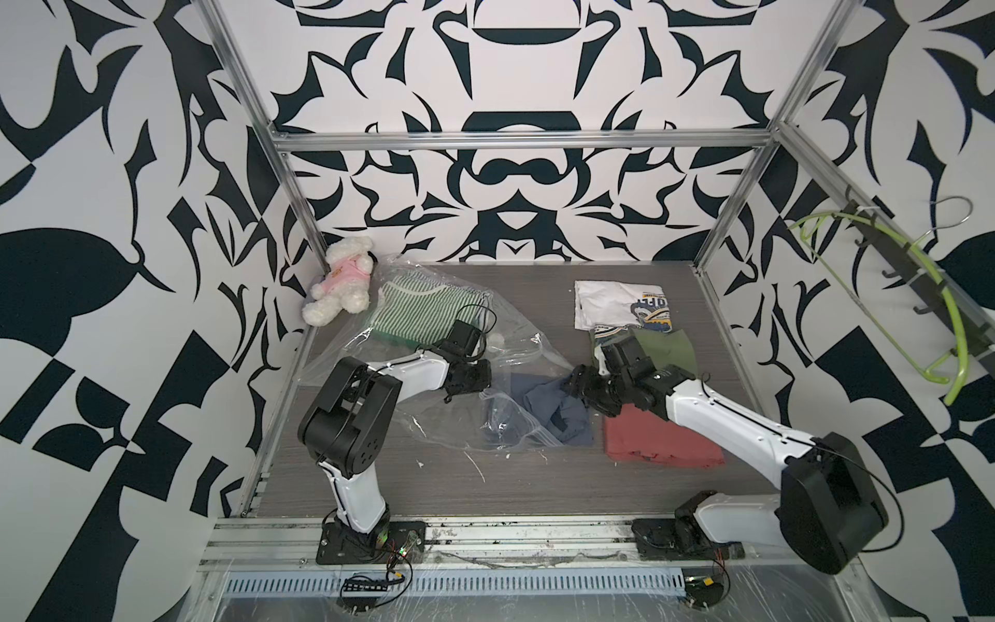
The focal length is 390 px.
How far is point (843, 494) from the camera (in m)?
0.451
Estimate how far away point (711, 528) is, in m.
0.623
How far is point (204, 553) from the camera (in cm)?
74.1
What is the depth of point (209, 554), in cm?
74.2
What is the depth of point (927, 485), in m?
0.619
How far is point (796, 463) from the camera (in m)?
0.436
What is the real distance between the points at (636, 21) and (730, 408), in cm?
74.2
